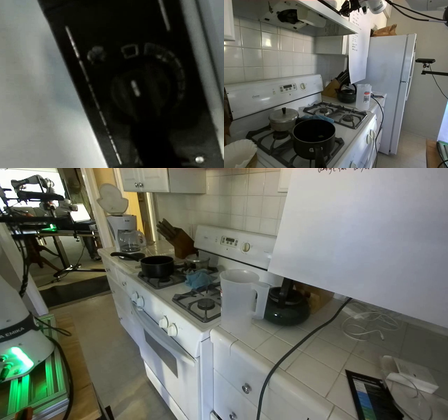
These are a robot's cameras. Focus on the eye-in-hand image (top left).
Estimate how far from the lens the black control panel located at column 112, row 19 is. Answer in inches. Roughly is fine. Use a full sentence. The camera sees the black control panel located at column 112, row 19 at a depth of 6 in.
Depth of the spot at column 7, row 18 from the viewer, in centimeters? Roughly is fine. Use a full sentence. The distance between the lens and the spot at column 7, row 18 is 15 cm.
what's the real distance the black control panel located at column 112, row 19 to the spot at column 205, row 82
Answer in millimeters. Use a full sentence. Taking depth into account, the black control panel located at column 112, row 19 and the spot at column 205, row 82 are 47 mm apart.
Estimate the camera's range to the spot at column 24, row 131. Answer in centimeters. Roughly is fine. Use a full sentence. The spot at column 24, row 131 has a depth from the camera of 15 cm.
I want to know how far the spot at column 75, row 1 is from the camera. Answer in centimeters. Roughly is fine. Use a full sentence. The distance from the camera to the spot at column 75, row 1 is 15 cm.
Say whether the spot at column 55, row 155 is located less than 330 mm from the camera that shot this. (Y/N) Y
